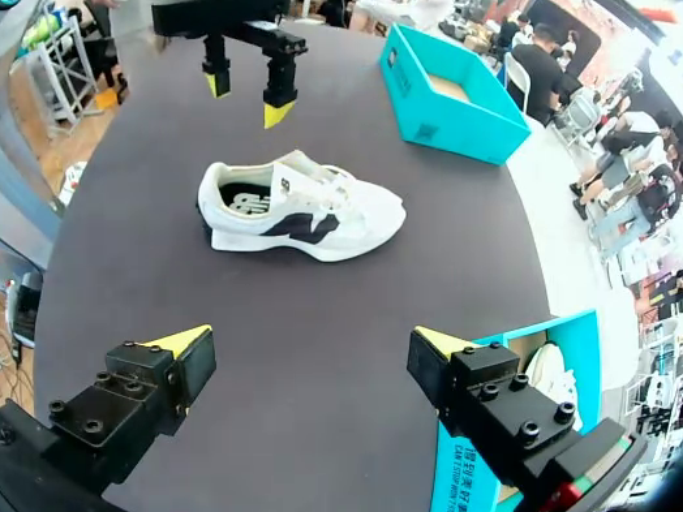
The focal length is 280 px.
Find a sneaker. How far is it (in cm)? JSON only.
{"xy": [295, 211], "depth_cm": 31.9}
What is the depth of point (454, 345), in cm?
8.4
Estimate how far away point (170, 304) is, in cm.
32.6
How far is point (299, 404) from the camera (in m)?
0.298
